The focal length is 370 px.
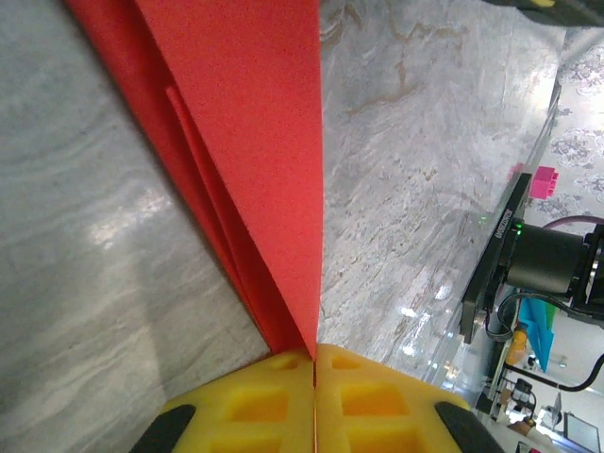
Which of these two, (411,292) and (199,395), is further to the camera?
(411,292)

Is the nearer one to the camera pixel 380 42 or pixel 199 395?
pixel 199 395

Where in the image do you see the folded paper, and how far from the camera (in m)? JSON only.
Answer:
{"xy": [255, 123], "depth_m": 0.061}

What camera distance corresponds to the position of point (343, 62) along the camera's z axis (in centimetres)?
8.1

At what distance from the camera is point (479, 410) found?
2.310 feet

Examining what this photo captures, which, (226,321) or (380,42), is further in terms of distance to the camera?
(380,42)

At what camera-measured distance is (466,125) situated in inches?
6.87

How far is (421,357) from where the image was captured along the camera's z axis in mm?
224

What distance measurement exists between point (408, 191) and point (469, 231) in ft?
0.433

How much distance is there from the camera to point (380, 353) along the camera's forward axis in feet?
0.513

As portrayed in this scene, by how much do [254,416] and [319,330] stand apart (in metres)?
0.037

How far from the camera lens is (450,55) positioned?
0.134 metres

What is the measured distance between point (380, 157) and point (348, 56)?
3.4cm

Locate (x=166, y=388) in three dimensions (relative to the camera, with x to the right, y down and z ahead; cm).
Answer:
(-2.4, 2.8, 6.4)

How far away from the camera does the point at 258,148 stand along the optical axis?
0.063 meters

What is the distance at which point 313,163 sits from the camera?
0.248 feet

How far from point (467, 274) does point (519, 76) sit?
0.144 metres

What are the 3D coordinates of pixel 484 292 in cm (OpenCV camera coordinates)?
(15.4, 5.6, 31.8)
